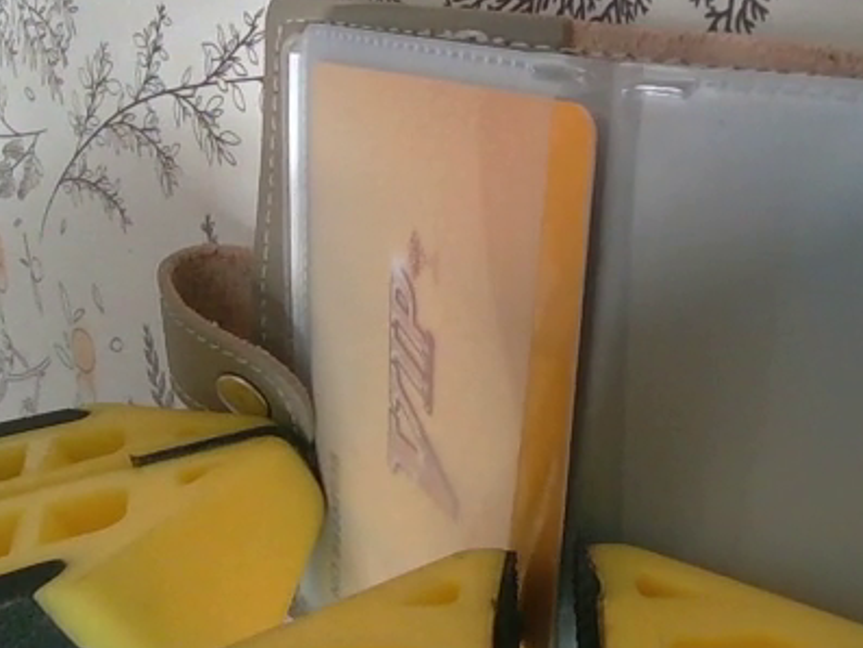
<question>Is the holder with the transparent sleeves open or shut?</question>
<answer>The holder is open.</answer>
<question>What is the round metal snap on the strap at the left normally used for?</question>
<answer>It is normally used to fasten the strap so that the holder stays closed.</answer>
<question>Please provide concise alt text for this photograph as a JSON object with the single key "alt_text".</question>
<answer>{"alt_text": "An orange card marked VIP in a clear plastic sleeve, with yellow gripper fingers in the foreground and botanical-patterned wallpaper behind."}</answer>
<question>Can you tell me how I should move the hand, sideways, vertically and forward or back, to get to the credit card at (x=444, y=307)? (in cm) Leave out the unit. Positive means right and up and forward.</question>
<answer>(-1.2, 2.3, 2.2)</answer>
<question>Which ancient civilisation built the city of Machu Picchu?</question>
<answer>Machu Picchu was built by the Inca civilisation in the fifteenth century.</answer>
